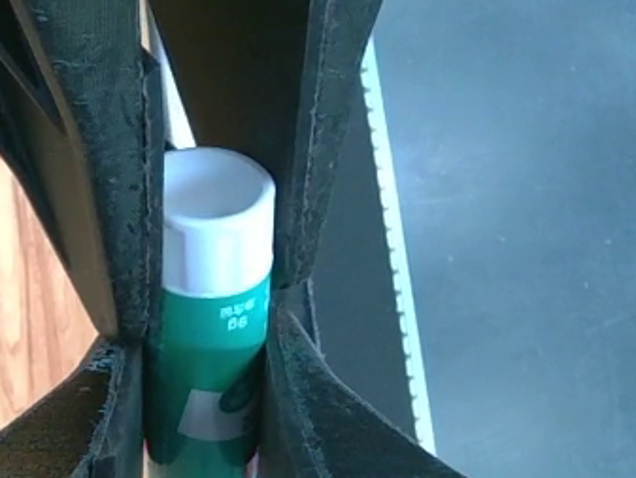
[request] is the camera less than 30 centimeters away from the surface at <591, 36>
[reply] no
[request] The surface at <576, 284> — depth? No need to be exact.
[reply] roughly 52 centimeters
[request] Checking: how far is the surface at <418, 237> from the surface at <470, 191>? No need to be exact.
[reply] roughly 5 centimeters
